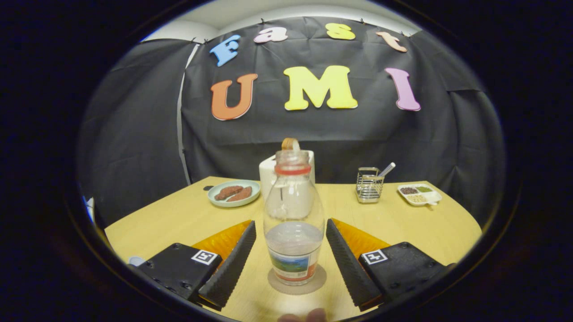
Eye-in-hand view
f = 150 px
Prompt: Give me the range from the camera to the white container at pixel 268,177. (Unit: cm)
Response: 33.7 cm

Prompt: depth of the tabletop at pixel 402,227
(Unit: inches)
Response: 9.8 in

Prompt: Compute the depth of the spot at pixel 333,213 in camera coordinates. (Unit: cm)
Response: 36.4 cm

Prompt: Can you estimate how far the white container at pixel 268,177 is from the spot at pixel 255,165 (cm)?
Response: 40.3 cm

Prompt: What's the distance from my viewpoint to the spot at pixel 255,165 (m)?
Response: 0.719 m

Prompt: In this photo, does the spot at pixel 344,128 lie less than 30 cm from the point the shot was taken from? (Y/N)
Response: N

